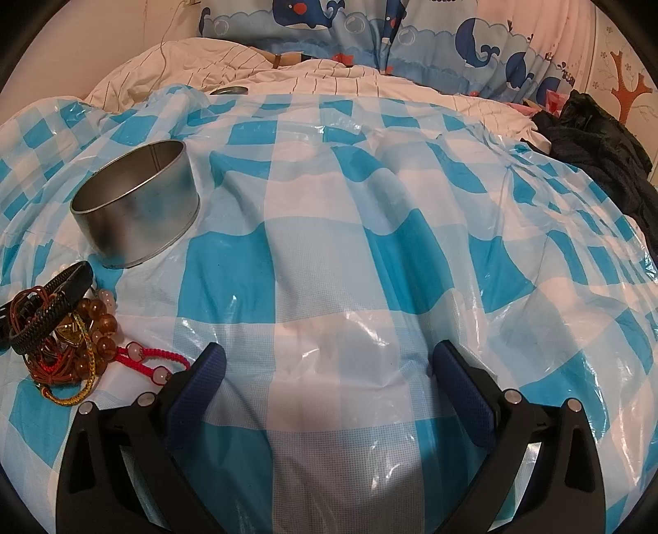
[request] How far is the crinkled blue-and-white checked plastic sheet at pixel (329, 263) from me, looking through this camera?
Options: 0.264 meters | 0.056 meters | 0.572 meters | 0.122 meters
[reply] 0.122 meters
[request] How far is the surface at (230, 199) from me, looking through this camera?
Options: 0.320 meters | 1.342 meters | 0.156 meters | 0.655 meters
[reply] 0.156 meters
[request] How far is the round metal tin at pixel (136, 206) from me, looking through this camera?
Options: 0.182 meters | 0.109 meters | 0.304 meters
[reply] 0.109 meters
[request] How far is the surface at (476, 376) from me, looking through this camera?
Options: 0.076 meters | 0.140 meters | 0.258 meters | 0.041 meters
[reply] 0.076 meters
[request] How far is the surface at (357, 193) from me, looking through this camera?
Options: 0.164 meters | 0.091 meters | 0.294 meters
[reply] 0.164 meters
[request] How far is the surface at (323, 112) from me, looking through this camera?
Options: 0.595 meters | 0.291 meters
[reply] 0.291 meters
